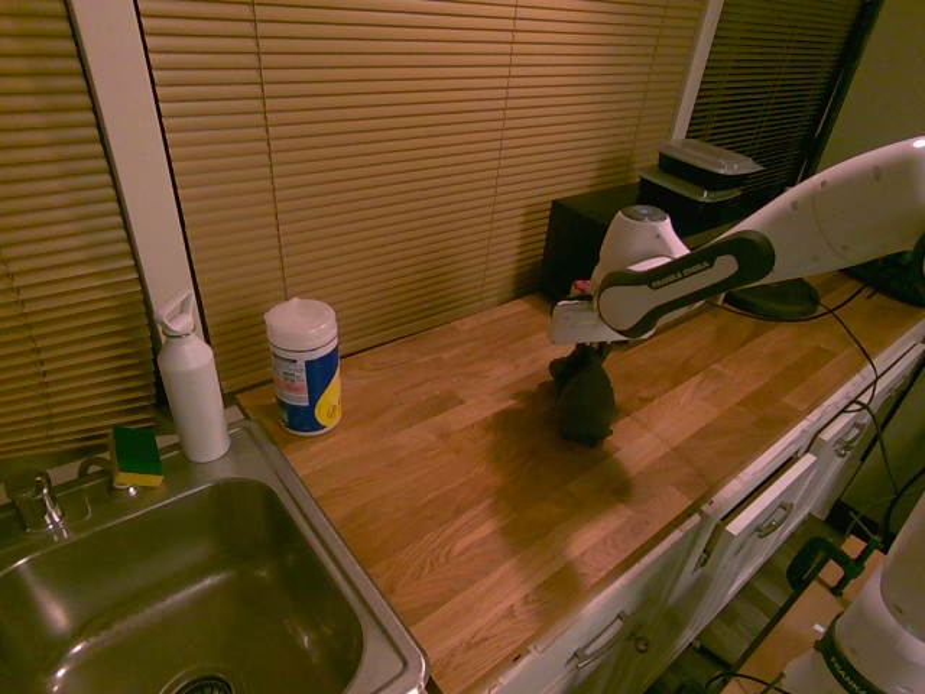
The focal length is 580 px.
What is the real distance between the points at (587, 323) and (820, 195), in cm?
42.0
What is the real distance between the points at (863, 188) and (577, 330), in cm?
47.3
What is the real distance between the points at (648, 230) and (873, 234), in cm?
29.6
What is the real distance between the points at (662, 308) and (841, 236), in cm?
21.0
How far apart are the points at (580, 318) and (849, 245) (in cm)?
41.9
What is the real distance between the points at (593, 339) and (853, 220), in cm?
46.6
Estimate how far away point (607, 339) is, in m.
1.008
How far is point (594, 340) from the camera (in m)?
1.004
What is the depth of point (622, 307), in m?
0.780
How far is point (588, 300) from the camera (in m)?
0.949
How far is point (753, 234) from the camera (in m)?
0.644
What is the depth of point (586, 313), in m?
0.952
